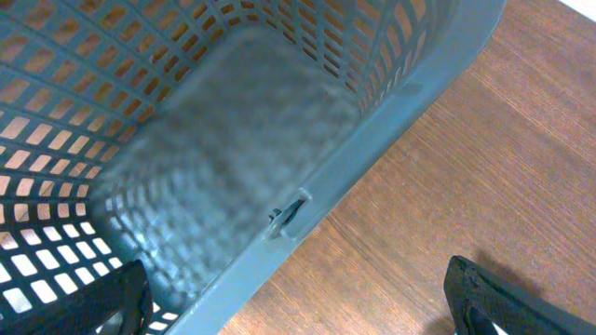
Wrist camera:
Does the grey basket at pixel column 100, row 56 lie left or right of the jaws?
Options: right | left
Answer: left
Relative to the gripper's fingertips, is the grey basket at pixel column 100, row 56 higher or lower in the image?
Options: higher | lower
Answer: higher
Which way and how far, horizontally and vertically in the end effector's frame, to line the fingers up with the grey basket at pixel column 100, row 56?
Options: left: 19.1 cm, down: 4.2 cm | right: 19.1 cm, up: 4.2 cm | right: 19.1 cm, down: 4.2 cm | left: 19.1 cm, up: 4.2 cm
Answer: left: 19.1 cm, up: 4.2 cm
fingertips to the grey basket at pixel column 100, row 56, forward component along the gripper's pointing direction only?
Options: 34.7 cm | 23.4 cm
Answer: 23.4 cm
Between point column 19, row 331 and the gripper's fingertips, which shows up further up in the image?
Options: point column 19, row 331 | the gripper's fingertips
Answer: the gripper's fingertips
